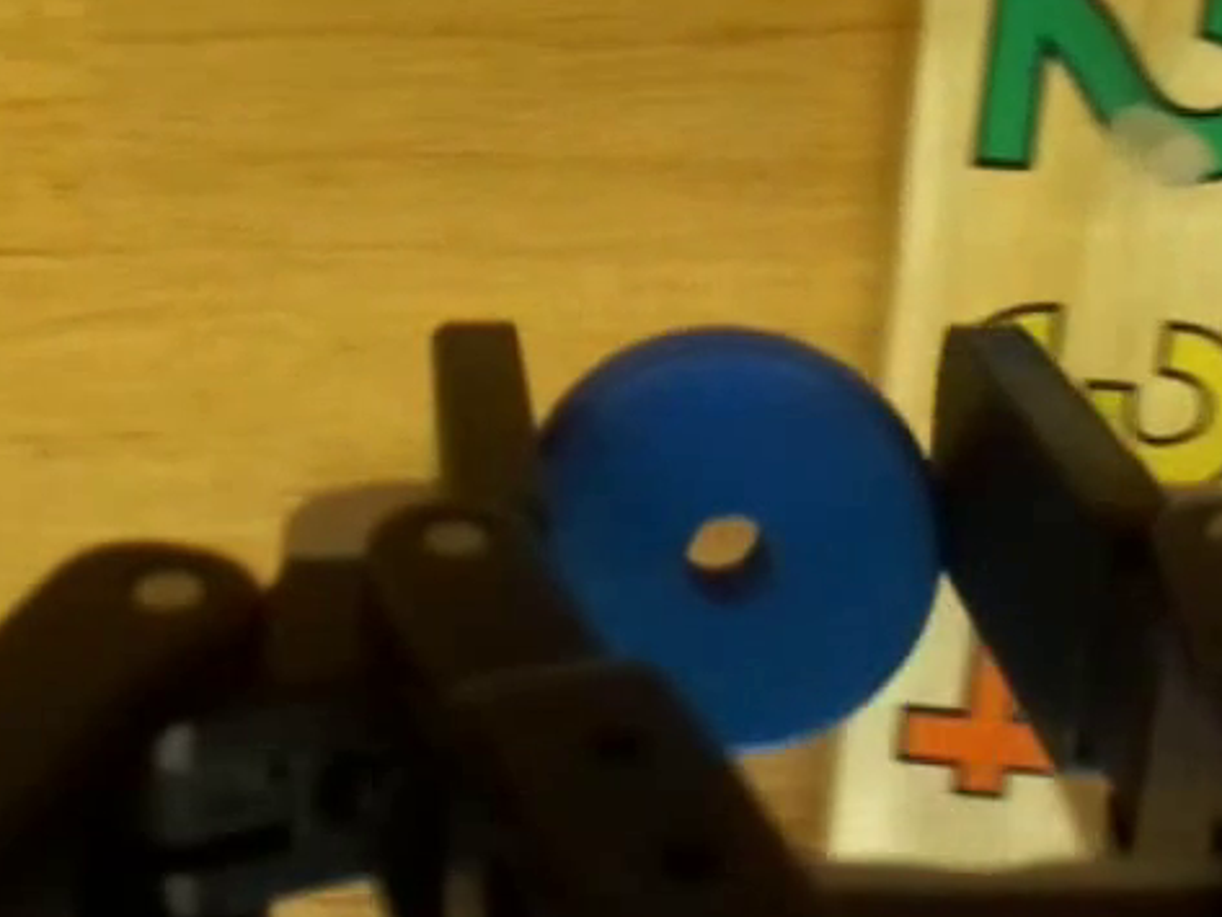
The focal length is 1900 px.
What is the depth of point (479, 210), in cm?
26.5
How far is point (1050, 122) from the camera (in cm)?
25.0
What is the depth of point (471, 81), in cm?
26.1
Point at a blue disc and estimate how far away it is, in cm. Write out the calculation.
Pixel: (716, 435)
Edges: (578, 383), (905, 653)
Apparent span = sqrt((905 - 578)**2 + (653 - 383)**2) = 424 px
Actual span ~ 3.7 cm
Depth = focal length * actual span / apparent span = 1900 * 3.7 / 424 = 16.6 cm
